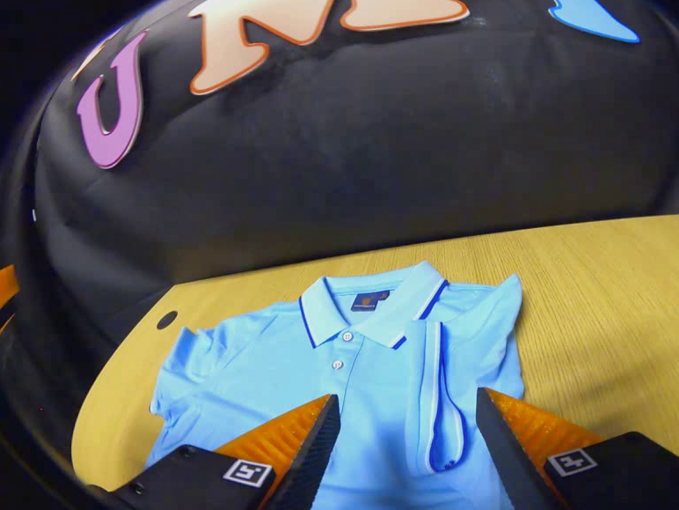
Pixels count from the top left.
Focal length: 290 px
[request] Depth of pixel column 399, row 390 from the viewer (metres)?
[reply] 0.184 metres
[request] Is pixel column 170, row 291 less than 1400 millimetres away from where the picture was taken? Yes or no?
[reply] yes
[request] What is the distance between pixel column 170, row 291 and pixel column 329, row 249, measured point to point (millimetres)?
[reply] 417 millimetres
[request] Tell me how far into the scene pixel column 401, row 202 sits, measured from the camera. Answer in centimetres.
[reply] 33.8 centimetres
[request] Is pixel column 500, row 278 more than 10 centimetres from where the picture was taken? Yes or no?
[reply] yes
